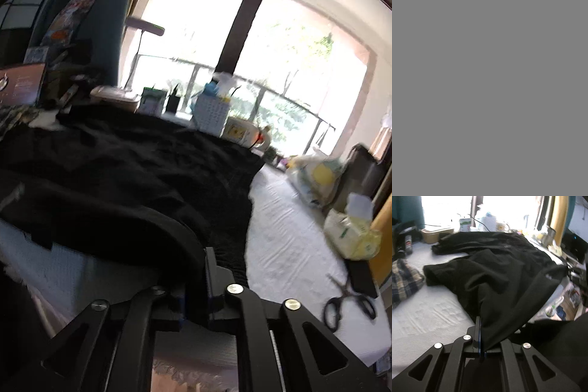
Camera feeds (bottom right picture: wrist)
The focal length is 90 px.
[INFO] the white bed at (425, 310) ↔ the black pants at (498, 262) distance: 18 cm.
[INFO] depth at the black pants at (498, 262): 21 cm.
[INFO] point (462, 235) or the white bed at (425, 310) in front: The white bed at (425, 310).
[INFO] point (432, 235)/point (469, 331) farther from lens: Point (432, 235).
